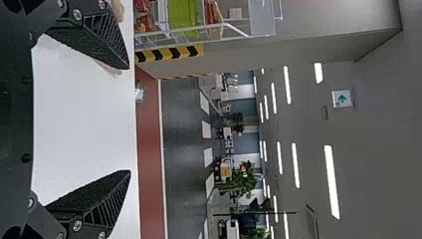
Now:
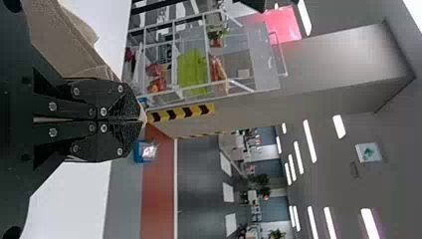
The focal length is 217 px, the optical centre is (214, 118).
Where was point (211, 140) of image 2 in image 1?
[192, 81]
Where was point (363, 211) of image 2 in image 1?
[326, 147]
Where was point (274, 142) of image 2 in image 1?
[251, 82]
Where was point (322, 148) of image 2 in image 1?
[299, 92]
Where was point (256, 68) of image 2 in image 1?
[252, 10]
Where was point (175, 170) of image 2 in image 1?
[160, 111]
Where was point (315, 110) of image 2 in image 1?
[301, 57]
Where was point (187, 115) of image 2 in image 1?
[174, 56]
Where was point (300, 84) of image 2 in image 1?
[293, 29]
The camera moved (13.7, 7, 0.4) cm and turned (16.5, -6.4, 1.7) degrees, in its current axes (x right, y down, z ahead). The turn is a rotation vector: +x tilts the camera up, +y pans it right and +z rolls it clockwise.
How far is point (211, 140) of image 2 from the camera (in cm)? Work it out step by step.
Same point in image 1: (192, 81)
Lens distortion: small
Without the rotation = (192, 81) rotated by (-16.5, 6.4, -1.7) degrees = (216, 144)
Disparity in x = 216 - 211 = 5 px, too small to triangulate
Estimated depth ≈ 592.6 cm
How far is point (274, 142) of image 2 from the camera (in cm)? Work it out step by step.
Same point in image 1: (251, 82)
Lens distortion: small
Without the rotation = (251, 82) rotated by (-16.5, 6.4, -1.7) degrees = (276, 143)
Disparity in x = 276 - 274 = 2 px, too small to triangulate
Estimated depth ≈ 1374.9 cm
